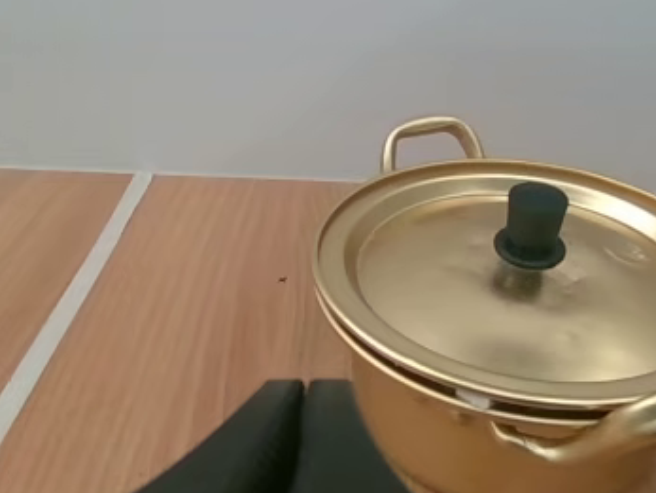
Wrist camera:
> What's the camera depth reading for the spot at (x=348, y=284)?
About 0.272 metres.
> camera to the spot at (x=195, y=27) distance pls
About 0.448 metres.
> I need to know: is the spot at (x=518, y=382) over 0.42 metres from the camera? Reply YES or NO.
NO.
